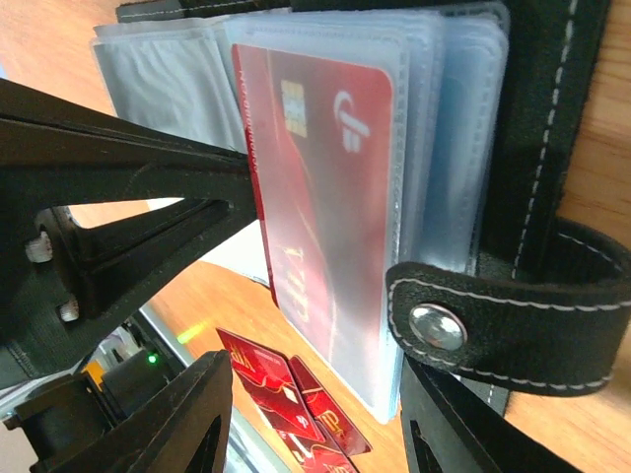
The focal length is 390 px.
(1) up or down, end-effector frame, gripper line to the red VIP credit card at 318,457, how far
Solution: down by 0.14 m
(2) Tell me whether the jaws would still fall short of the red VIP credit card at 318,457 once pushed 0.03 m along their axis.
Solution: yes
